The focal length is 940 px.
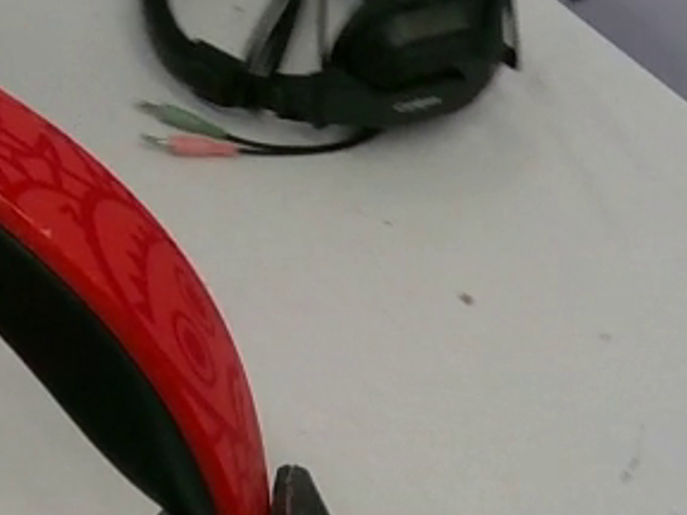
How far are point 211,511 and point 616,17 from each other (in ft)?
1.808

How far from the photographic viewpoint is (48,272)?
0.092 meters

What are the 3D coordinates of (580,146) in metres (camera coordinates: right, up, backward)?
(0.132, 0.060, -0.544)

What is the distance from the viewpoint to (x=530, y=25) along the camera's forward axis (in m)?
0.588

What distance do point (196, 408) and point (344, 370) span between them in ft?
1.087

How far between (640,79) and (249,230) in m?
0.272

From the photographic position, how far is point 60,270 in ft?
0.303

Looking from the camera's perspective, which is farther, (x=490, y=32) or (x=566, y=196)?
(x=566, y=196)

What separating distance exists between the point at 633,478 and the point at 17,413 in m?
0.281

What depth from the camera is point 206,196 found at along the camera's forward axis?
46.3 cm

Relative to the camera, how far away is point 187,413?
0.327 ft

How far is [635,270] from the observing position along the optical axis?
19.86 inches

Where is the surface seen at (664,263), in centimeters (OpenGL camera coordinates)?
(17.1, -0.5, -51.2)

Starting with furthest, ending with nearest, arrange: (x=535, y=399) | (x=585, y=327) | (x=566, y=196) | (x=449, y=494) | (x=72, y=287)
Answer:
(x=566, y=196) → (x=585, y=327) → (x=535, y=399) → (x=449, y=494) → (x=72, y=287)

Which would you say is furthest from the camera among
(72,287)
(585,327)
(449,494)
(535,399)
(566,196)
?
(566,196)

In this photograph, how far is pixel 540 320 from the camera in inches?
18.59

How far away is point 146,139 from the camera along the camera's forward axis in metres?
0.467

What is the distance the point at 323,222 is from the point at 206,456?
371 millimetres

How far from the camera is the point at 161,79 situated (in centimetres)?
49.5

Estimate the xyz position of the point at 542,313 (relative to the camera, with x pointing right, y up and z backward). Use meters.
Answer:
(0.099, -0.029, -0.475)

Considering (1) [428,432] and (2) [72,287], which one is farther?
(1) [428,432]

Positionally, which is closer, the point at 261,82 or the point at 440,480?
the point at 440,480

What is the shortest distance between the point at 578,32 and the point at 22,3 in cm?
32.3
